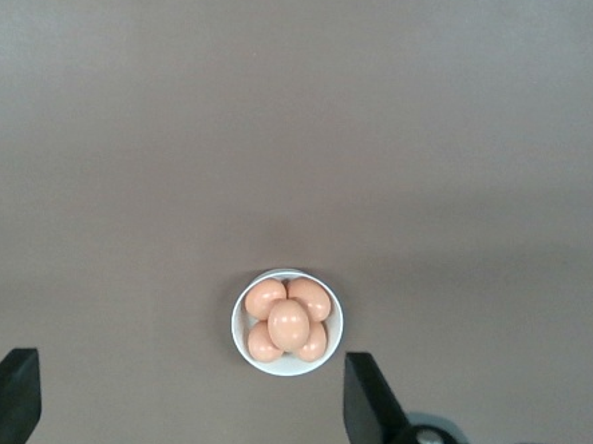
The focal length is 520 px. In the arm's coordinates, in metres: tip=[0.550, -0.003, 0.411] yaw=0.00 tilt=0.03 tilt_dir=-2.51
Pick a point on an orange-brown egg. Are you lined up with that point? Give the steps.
Orange-brown egg: at (264, 293)
Going straight down, the gripper lands at: (227, 178)
Gap right in the image ≈ 0.038 m
Gap up in the image ≈ -0.116 m
Image right, in the arm's axes = (cos(yaw), sin(yaw)) = (cos(0.00), sin(0.00)) = (1.000, 0.000)
Image up, in the arm's axes = (-sin(yaw), cos(yaw)) = (0.000, 1.000)
Move = gap right × image right + gap up × image up = 0.038 × (1.000, 0.000) + (-0.116) × (0.000, 1.000) = (0.038, -0.116) m
Goal = tip + move = (0.550, -0.003) + (0.038, -0.116) = (0.588, -0.119) m
Distance to move = √(0.038² + (-0.116)²) = 0.122 m
Lined up (within 0.02 m)? 0.122 ≥ 0.02, so no
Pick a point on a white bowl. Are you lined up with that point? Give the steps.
White bowl: at (288, 365)
Going straight down, the gripper lands at: (227, 178)
Gap right in the image ≈ 0.064 m
Gap up in the image ≈ -0.201 m
Image right, in the arm's axes = (cos(yaw), sin(yaw)) = (cos(0.00), sin(0.00)) = (1.000, 0.000)
Image up, in the arm's axes = (-sin(yaw), cos(yaw)) = (0.000, 1.000)
Move = gap right × image right + gap up × image up = 0.064 × (1.000, 0.000) + (-0.201) × (0.000, 1.000) = (0.064, -0.201) m
Goal = tip + move = (0.550, -0.003) + (0.064, -0.201) = (0.614, -0.204) m
Distance to move = √(0.064² + (-0.201)²) = 0.211 m
Lined up (within 0.02 m)? 0.211 ≥ 0.02, so no
